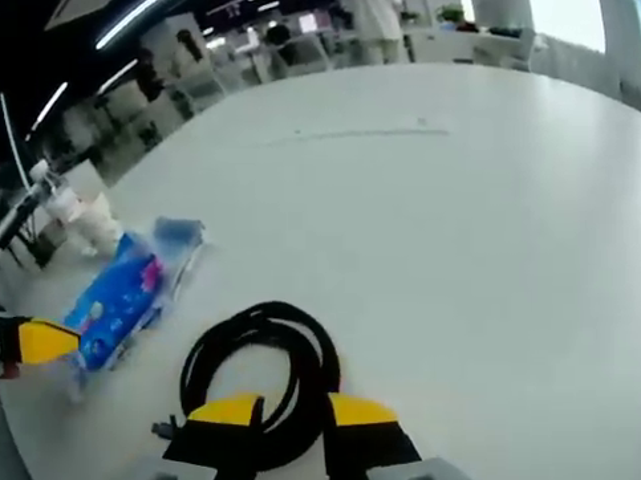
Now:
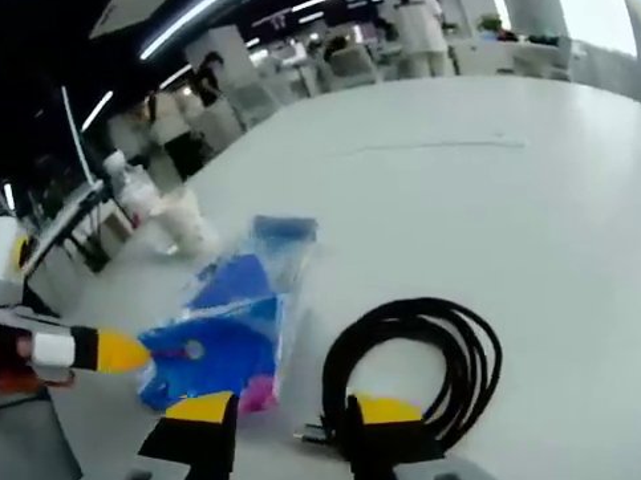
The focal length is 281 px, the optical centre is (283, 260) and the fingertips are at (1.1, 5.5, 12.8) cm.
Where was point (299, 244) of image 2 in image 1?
[185, 246]
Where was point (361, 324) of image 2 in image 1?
[220, 328]
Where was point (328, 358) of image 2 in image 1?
[187, 361]
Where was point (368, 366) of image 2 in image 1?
[224, 369]
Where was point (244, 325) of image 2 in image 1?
[127, 326]
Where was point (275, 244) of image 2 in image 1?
[167, 247]
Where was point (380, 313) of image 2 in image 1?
[238, 319]
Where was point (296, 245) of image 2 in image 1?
[183, 248]
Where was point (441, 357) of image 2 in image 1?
[287, 361]
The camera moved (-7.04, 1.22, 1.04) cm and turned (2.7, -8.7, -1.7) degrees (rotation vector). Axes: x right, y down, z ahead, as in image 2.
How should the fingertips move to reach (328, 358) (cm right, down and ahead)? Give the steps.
In image 1: (187, 361)
Lens distortion: too large to triangulate
Depth ~ 17.4 cm
Right of the camera ~ 2.9 cm
Down from the camera ~ 6.4 cm
Offset = (right, down, depth) - fingertips = (2.9, 6.4, 17.4) - (1.1, 5.5, 12.8) = (1.8, 0.9, 4.6) cm
Between the fingers? no
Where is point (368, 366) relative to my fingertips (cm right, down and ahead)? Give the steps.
In image 1: (224, 369)
Lens distortion: too large to triangulate
Depth ~ 16.9 cm
Right of the camera ~ 5.5 cm
Down from the camera ~ 6.9 cm
Offset = (right, down, depth) - fingertips = (5.5, 6.9, 16.9) - (1.1, 5.5, 12.8) = (4.4, 1.4, 4.1) cm
Between the fingers? no
